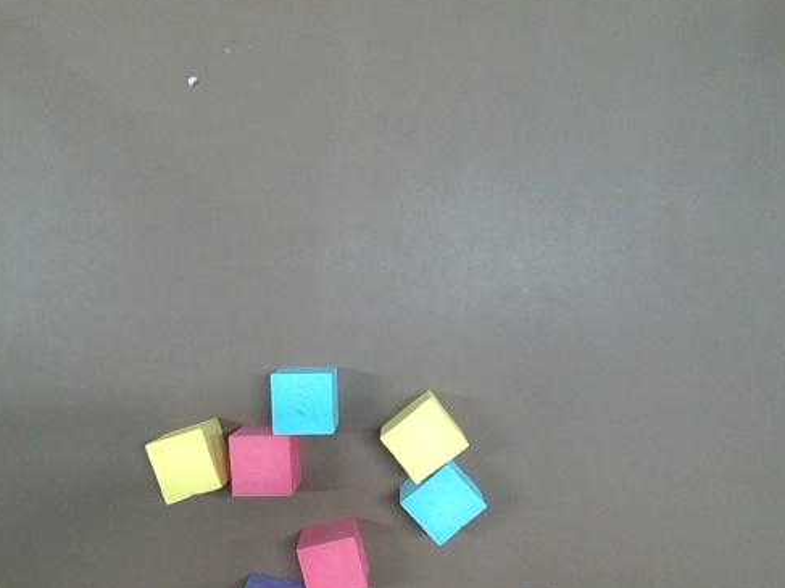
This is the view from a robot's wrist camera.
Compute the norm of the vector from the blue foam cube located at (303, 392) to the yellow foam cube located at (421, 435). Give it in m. 0.118 m.
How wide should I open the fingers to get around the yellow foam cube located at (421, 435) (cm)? 6.3 cm.
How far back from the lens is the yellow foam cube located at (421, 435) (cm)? 59.0 cm.
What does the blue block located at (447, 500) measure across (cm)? 6.4 cm.
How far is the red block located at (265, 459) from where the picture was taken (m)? 0.594 m.
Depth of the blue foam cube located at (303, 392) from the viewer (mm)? 589 mm.
